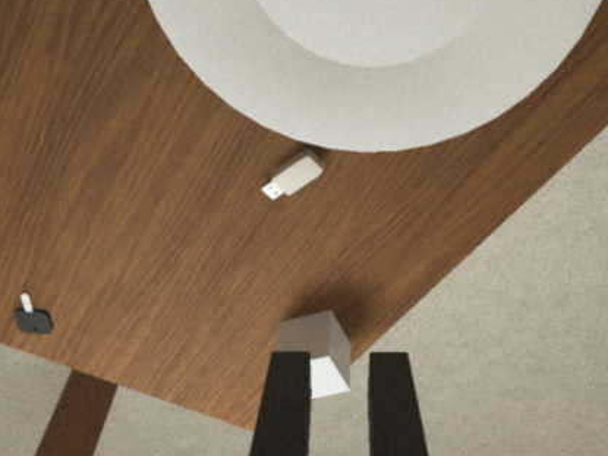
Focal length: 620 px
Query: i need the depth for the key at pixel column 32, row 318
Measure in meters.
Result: About 0.534 m from the camera.
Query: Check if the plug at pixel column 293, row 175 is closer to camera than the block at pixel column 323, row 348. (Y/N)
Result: Y
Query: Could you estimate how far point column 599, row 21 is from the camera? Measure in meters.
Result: It's about 0.335 m away.
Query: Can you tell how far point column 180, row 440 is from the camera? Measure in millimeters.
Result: Maybe 2232 mm.
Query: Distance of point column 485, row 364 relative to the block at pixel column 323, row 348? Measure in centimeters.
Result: It's about 150.7 cm.
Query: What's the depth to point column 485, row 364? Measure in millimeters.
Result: About 1858 mm.
